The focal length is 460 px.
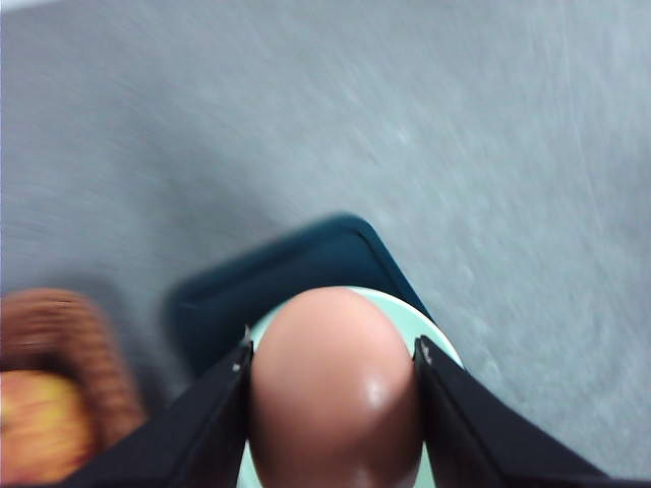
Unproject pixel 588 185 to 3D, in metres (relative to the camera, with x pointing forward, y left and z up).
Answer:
(0.425, -0.228, 0.053)

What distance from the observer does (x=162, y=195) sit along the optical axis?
0.358 metres

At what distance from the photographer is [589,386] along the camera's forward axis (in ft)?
1.126

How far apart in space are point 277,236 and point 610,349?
10.71 inches

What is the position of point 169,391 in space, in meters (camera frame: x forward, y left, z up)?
(0.297, 0.108, -0.095)

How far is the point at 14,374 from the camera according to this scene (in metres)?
0.226

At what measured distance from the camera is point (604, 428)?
1.087 ft

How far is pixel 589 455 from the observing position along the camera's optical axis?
0.321 m

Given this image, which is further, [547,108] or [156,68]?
[547,108]

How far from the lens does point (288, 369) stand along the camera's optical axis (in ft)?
0.330

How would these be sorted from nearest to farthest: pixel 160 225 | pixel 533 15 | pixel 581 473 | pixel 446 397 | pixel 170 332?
pixel 581 473 < pixel 446 397 < pixel 170 332 < pixel 160 225 < pixel 533 15

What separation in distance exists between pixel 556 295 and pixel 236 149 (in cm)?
28.7

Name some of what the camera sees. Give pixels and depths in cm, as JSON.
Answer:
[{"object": "egg", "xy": [336, 386], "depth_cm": 9.7}]

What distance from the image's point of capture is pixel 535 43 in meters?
0.497

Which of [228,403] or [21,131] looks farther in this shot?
[21,131]

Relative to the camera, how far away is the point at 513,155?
42.6 centimetres

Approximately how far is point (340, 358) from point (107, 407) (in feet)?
0.606

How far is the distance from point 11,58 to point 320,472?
455 millimetres
